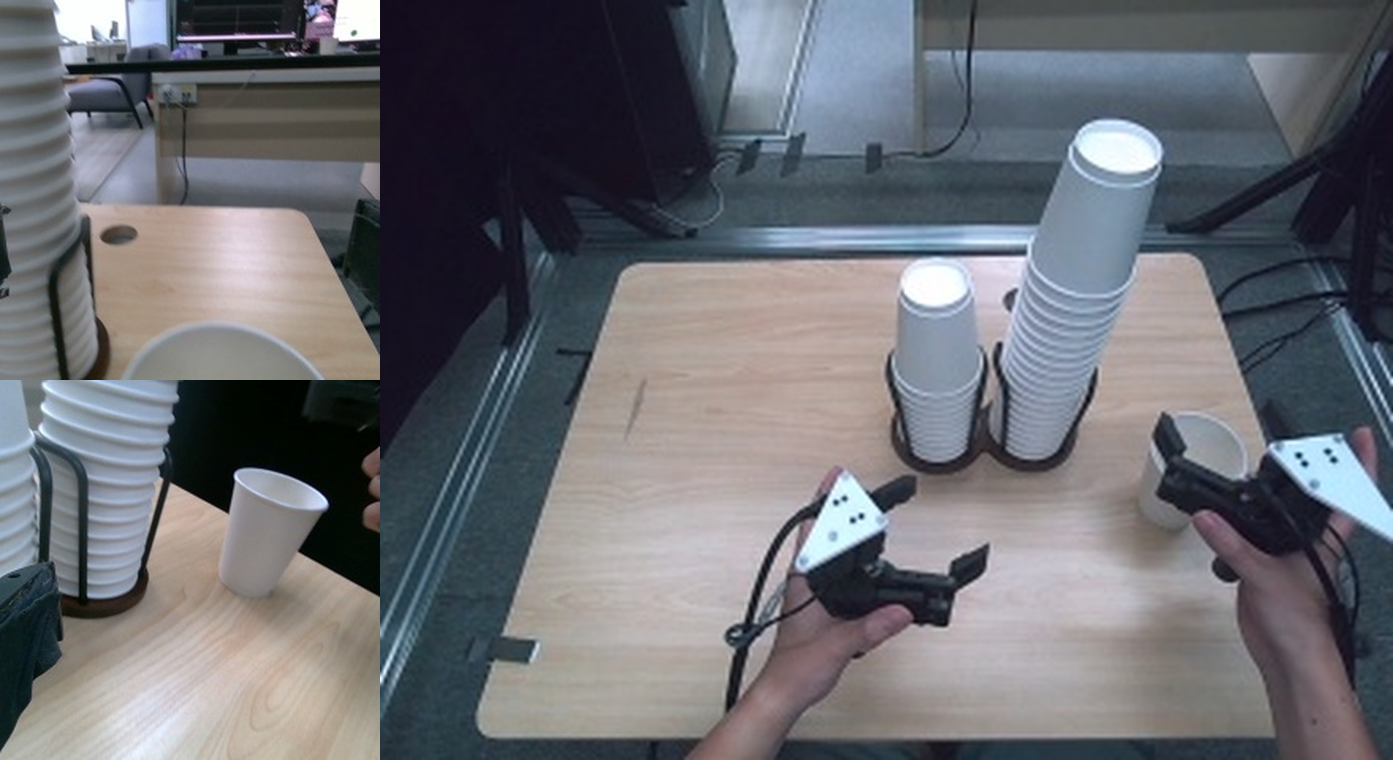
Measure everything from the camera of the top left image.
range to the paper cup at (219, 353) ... 174 mm.
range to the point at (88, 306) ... 242 mm.
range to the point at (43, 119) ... 165 mm.
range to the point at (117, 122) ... 3701 mm.
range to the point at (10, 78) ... 146 mm.
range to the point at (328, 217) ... 1864 mm.
